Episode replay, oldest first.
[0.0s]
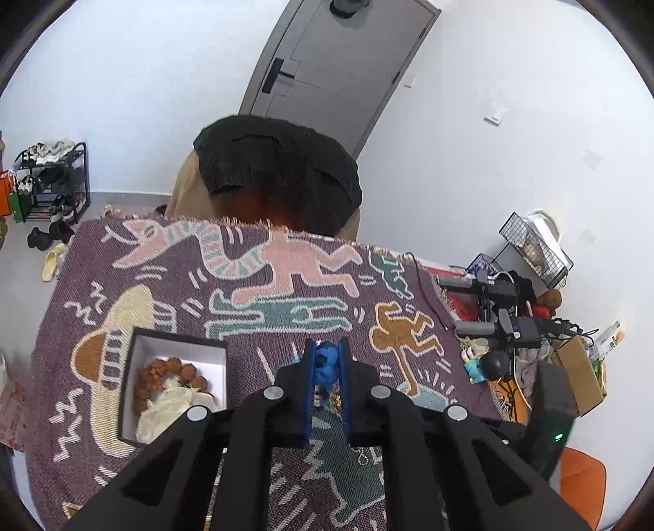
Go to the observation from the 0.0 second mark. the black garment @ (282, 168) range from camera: 57.4 centimetres.
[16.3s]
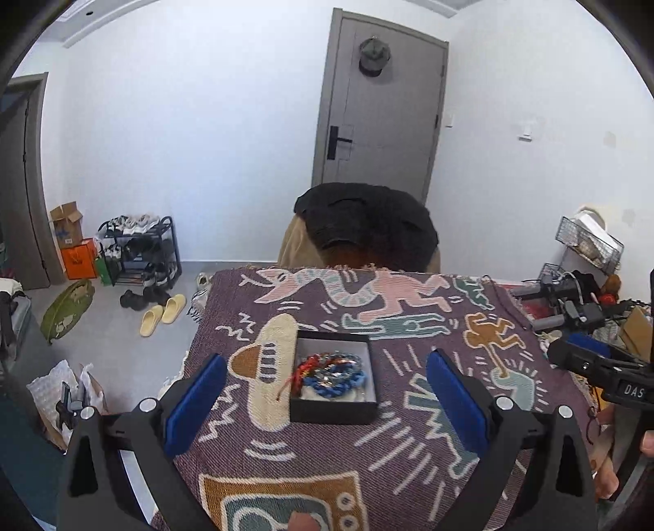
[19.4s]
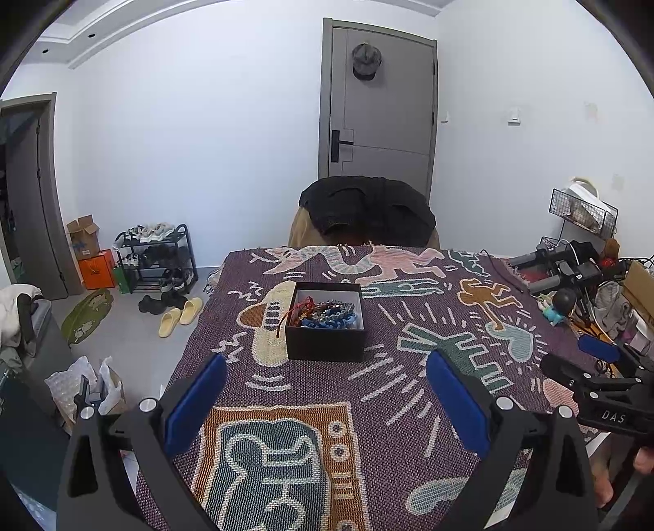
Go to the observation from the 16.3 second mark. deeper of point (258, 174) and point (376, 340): Point (258, 174).
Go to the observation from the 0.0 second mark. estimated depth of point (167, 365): 21.2 centimetres.
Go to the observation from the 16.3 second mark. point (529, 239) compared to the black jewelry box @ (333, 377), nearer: The black jewelry box @ (333, 377).
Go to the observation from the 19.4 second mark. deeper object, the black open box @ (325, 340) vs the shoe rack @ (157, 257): The shoe rack.
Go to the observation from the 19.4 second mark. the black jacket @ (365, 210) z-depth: 80.3 centimetres.
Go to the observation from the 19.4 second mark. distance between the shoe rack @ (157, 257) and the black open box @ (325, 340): 185.1 centimetres.
